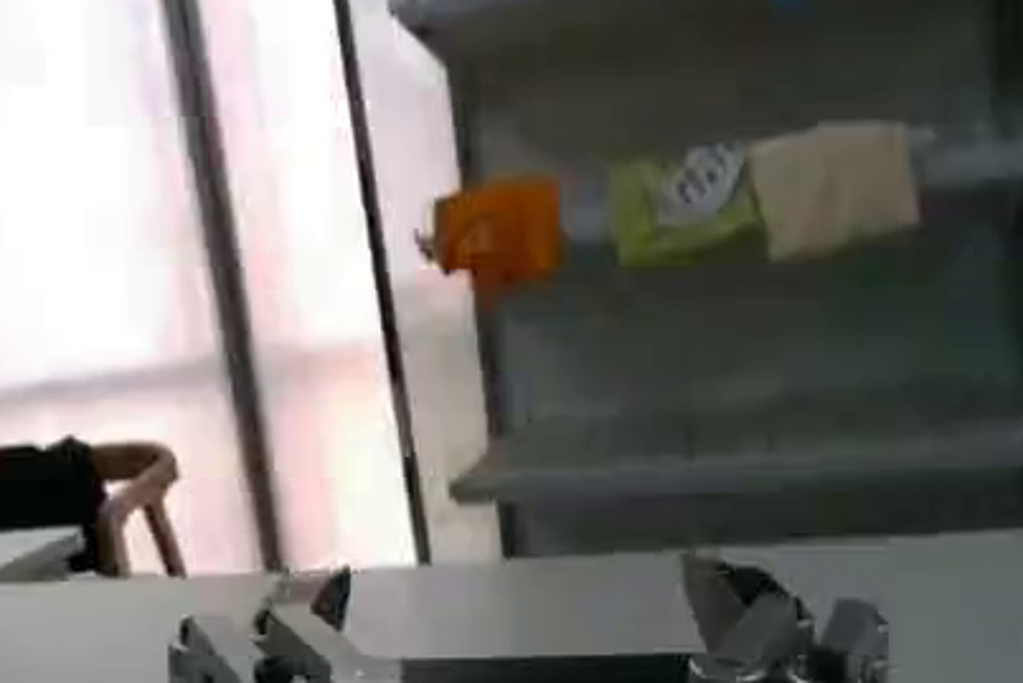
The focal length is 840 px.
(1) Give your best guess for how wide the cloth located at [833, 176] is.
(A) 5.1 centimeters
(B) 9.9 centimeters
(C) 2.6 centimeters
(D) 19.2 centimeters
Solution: D
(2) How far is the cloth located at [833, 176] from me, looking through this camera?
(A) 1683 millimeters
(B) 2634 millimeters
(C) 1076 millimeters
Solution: C
